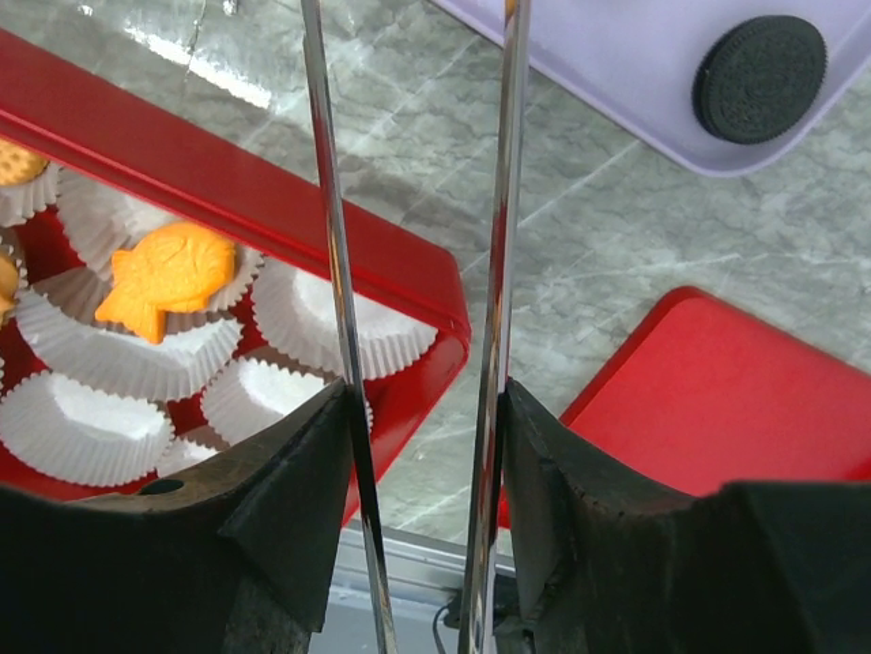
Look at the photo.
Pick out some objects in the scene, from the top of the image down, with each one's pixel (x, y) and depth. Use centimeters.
- lavender plastic tray: [636, 61], 20.6 cm
- black round cookie: [760, 79], 20.0 cm
- red box: [53, 108], 16.6 cm
- white paper cupcake liner: [44, 181], 19.9 cm
- white paper cupcake liner: [98, 220], 21.3 cm
- orange fish-shaped cracker: [178, 266], 21.8 cm
- white paper cupcake liner: [293, 307], 25.0 cm
- white paper cupcake liner: [55, 316], 23.1 cm
- red box: [704, 394], 31.3 cm
- white paper cupcake liner: [248, 397], 28.3 cm
- white paper cupcake liner: [63, 428], 28.0 cm

